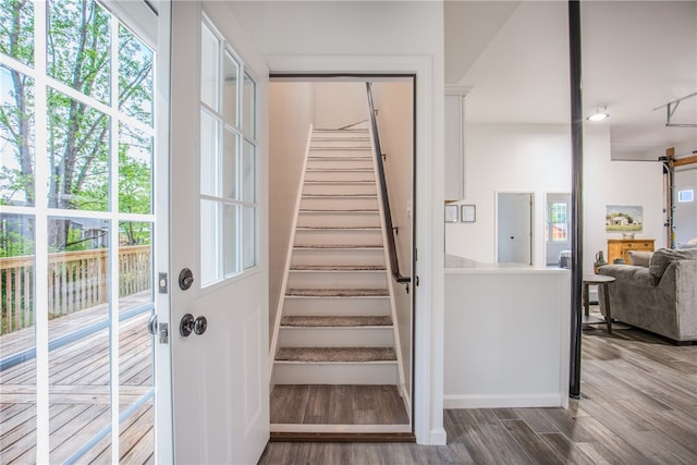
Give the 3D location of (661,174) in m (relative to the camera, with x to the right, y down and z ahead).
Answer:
(6.57, -1.21, 7.18)

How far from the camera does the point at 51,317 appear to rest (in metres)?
1.33

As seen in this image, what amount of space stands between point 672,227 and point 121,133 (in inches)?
394

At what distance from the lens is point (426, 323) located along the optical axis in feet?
6.32

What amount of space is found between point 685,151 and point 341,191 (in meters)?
7.98

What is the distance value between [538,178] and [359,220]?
4283mm

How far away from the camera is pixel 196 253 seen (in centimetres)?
116

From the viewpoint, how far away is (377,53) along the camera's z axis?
1906mm

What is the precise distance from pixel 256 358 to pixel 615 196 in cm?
791

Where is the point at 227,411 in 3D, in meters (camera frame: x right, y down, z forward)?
(-0.50, 0.73, 1.41)

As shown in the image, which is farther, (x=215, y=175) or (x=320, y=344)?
(x=320, y=344)

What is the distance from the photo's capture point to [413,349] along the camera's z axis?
1984 mm

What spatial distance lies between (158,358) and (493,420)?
2094mm

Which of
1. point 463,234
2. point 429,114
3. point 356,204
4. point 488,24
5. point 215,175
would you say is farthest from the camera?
point 463,234

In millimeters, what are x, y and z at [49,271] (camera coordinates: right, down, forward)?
(-1100, 144, 1260)

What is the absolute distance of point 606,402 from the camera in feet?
8.02

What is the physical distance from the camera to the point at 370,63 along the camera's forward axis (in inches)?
74.8

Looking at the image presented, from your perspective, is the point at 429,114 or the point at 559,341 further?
the point at 559,341

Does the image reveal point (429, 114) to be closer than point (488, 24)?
Yes

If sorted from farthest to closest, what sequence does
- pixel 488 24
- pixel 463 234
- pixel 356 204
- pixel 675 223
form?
pixel 675 223 > pixel 463 234 > pixel 356 204 > pixel 488 24

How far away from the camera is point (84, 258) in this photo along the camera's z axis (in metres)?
1.48

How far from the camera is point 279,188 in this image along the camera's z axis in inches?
119

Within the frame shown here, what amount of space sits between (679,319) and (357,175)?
150 inches
